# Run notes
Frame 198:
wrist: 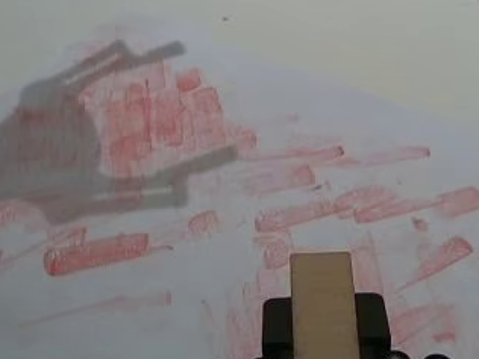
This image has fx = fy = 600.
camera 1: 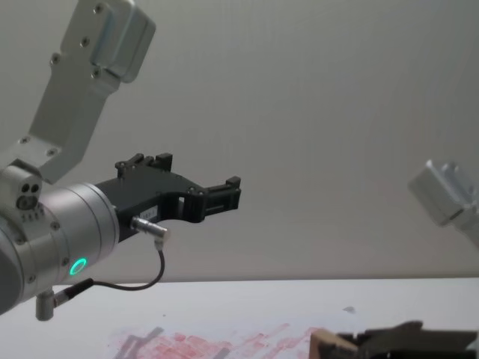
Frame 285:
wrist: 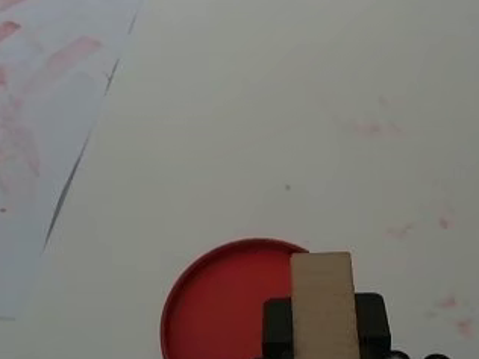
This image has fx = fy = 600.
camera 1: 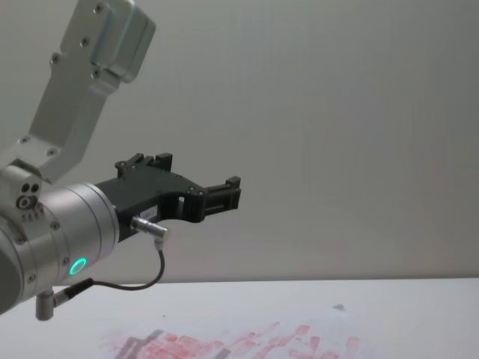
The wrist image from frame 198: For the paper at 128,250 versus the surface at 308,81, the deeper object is the surface at 308,81.
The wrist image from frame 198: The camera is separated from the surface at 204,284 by 0.226 metres.
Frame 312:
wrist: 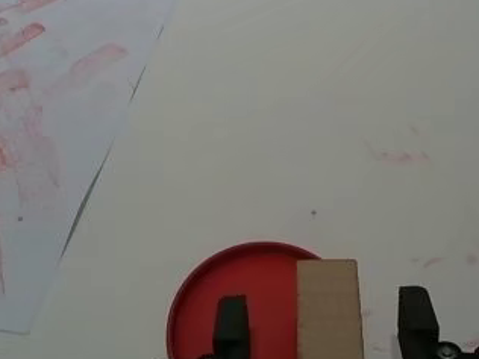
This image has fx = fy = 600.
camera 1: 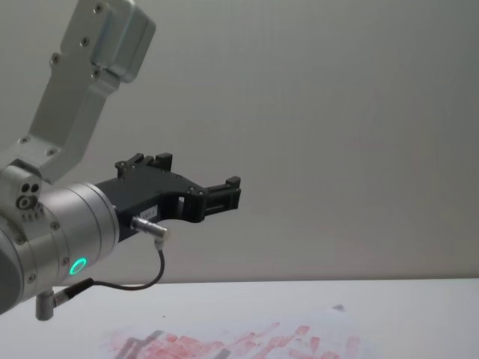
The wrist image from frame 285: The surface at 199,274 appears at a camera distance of 0.219 metres.
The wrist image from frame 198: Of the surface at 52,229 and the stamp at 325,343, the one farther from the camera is the surface at 52,229.
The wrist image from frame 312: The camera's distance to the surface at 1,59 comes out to 0.277 metres.
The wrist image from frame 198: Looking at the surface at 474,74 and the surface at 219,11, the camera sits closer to the surface at 474,74.
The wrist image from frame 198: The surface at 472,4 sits 0.307 metres from the camera.
